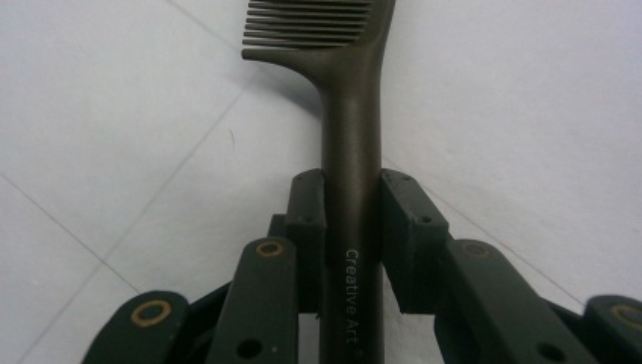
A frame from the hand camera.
Please tell me whether the spot at x=289, y=254 or the dark plastic comb located at x=349, y=137 is farther from the camera.

the dark plastic comb located at x=349, y=137

Is the spot at x=132, y=52 less than 0.08 m away from where the picture was taken?

No.

What is the distance between the camera and the spot at x=479, y=109? Measure in meters.

I'd estimate 0.121 m.

Check: the spot at x=67, y=82 nearer than 0.26 m to camera?

Yes.

What's the depth to the spot at x=417, y=343? Measure in meters.

I'd estimate 0.113 m.

is the spot at x=444, y=167 further away than 0.05 m from cam

Yes.

What depth does the camera see the spot at x=565, y=285 at? Measure in meters.

It's 0.114 m away.

